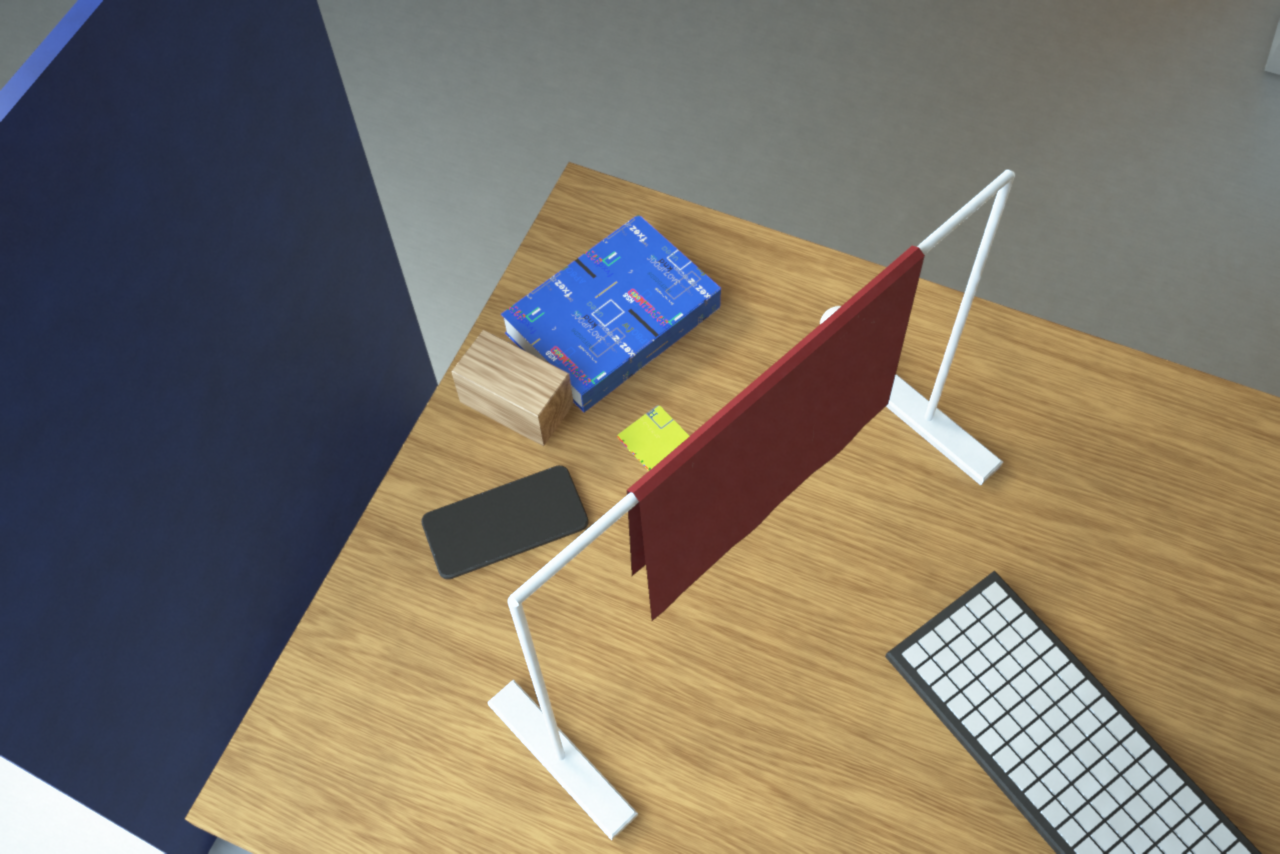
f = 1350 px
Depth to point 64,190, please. Looks like 1.2 m.
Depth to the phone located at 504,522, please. Looks like 1.3 m.
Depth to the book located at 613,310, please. Looks like 1.3 m.
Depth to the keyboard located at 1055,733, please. Looks like 1.2 m.
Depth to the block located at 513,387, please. Looks like 1.3 m.
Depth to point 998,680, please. Looks like 1.2 m.
